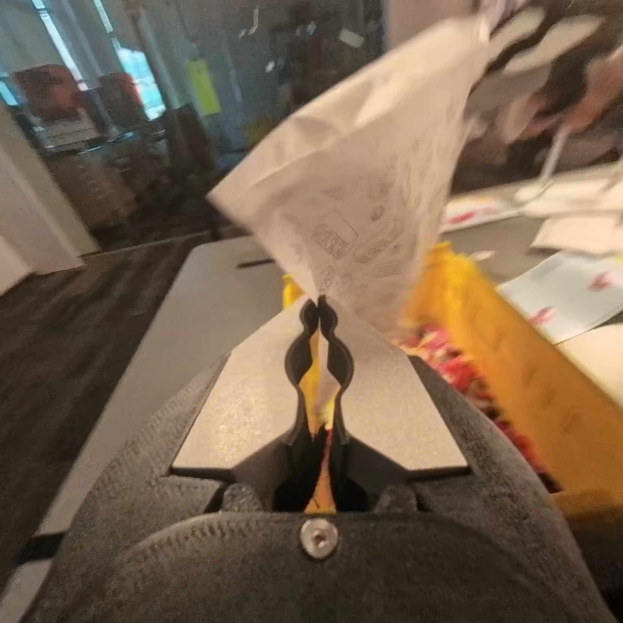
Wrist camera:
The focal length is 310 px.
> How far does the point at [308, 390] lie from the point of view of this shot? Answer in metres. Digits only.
0.308
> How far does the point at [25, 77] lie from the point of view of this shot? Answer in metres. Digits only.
2.969
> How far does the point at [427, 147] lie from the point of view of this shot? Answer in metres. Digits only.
0.165
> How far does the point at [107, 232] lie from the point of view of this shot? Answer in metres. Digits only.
3.526
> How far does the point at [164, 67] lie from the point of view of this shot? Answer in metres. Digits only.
4.092
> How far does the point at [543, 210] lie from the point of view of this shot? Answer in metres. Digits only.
0.629
